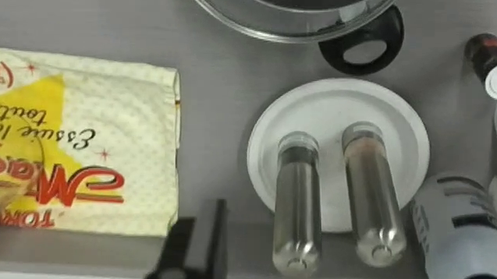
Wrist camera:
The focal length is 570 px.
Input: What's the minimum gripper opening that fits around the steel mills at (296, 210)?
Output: 2.0 inches.
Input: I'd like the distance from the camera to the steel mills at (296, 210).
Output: 23.9 inches.
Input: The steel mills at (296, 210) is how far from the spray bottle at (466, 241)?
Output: 7.7 inches.
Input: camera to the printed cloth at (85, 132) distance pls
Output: 29.1 inches.
